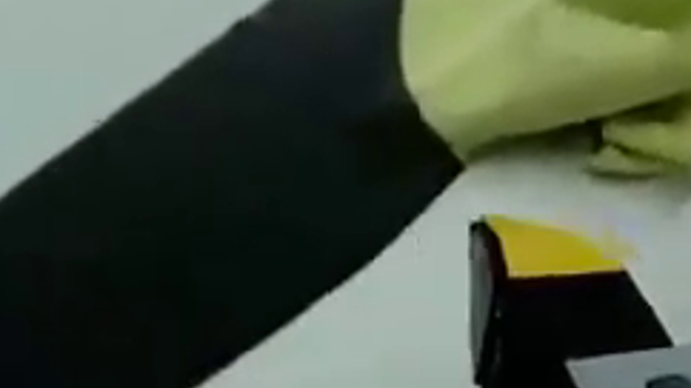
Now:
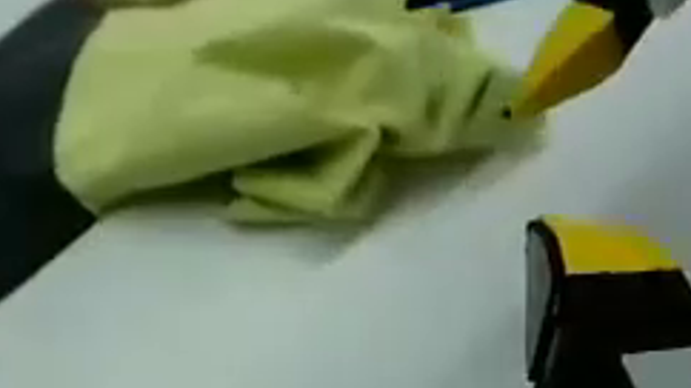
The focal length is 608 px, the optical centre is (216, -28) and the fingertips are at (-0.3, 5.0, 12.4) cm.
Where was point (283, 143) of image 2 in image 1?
[653, 92]
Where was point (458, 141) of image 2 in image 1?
out of view
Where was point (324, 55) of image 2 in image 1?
[677, 6]
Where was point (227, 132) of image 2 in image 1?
[604, 77]
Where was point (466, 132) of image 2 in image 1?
out of view
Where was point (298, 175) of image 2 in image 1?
[663, 125]
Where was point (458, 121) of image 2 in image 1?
out of view
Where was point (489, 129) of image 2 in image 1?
out of view
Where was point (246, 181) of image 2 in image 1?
[616, 129]
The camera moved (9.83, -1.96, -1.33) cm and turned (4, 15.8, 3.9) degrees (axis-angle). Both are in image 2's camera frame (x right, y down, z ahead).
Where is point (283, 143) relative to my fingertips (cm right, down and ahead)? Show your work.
Match in image 1: (653, 92)
Lens distortion: too large to triangulate
Depth ≈ 25.2 cm
Right of the camera ≈ 2.9 cm
Down from the camera ≈ 7.4 cm
From the fingertips = (right, down, depth) - fingertips = (2.9, 7.4, 25.2) - (-0.3, 5.0, 12.4) = (3.2, 2.4, 12.8) cm
Would closing now pinch that exact spot? no
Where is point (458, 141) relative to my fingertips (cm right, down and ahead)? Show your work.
Match in image 1: out of view, so can't triangulate
Depth ≈ 27.6 cm
Right of the camera ≈ 12.0 cm
Down from the camera ≈ 8.4 cm
From the fingertips = (right, down, depth) - fingertips = (12.0, 8.4, 27.6) - (-0.3, 5.0, 12.4) = (12.3, 3.4, 15.2) cm
Would closing now pinch that exact spot? no
